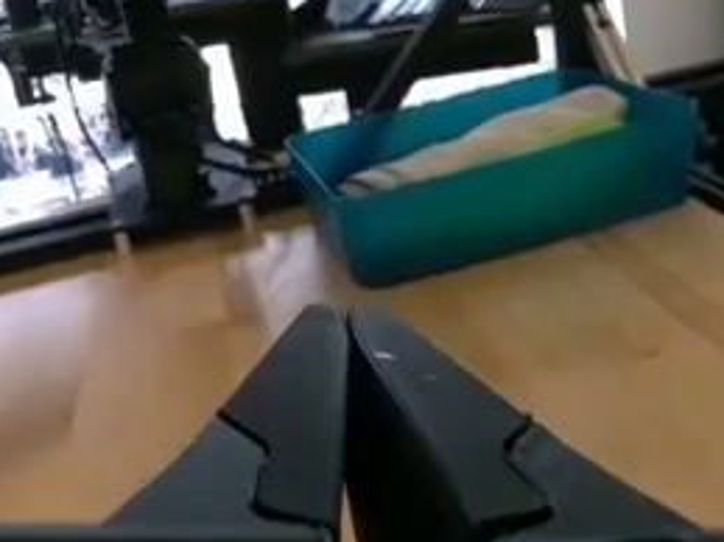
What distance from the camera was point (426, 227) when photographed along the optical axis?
58.2 cm

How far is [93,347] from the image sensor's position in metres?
0.58

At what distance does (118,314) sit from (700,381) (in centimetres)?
37.4

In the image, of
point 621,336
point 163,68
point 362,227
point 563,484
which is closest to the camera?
point 563,484

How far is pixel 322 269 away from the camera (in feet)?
2.09

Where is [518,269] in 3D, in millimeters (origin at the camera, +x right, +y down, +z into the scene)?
(96, -2, 584)

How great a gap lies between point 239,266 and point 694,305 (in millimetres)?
314

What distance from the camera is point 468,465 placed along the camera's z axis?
0.224 feet

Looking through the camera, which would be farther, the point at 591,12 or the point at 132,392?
the point at 591,12

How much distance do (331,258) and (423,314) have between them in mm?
126

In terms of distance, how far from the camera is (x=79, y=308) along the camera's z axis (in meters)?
0.65

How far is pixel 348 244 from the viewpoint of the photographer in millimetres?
575

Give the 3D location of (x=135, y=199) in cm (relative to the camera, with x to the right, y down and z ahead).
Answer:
(-20.2, -6.3, 78.6)

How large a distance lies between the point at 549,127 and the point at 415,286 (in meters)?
0.17

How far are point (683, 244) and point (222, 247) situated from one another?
1.100ft

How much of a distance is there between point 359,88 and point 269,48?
120mm

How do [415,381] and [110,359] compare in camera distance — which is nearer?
[415,381]

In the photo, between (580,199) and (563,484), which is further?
(580,199)

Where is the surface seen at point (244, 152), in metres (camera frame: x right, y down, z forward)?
(-0.109, -0.110, 0.822)

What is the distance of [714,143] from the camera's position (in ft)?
2.65

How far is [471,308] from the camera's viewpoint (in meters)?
0.55

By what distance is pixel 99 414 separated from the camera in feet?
1.65

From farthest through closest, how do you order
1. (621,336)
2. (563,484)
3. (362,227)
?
(362,227) > (621,336) > (563,484)
